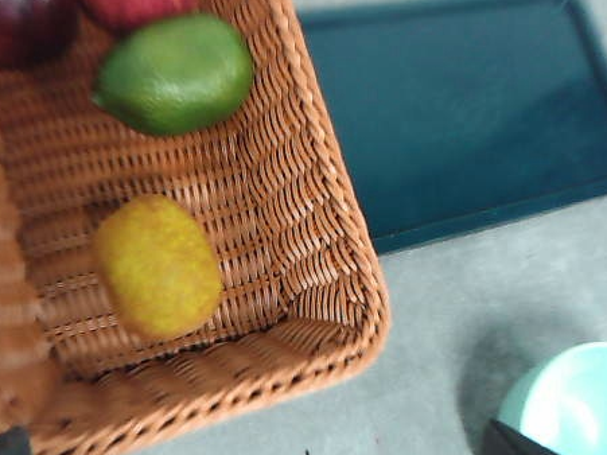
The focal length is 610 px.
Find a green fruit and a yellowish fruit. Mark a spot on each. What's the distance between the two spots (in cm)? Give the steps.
Green fruit: pixel (178, 73), depth ≈ 30.1 cm
Yellowish fruit: pixel (158, 268), depth ≈ 27.9 cm
Difference in the image plane ≈ 9.7 cm
Depth difference = 30.1 - 27.9 = 2.2 cm
Distance = sqrt(difference in the image plane^2 + depth difference^2) = sqrt(9.7^2 + 2.2^2) = 9.9 cm
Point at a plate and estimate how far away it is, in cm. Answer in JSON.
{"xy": [465, 105], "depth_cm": 41.3}
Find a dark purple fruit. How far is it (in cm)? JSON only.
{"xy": [11, 8], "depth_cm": 28.5}
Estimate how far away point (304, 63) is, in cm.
31.7
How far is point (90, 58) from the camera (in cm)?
34.3
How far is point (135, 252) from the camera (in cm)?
27.9
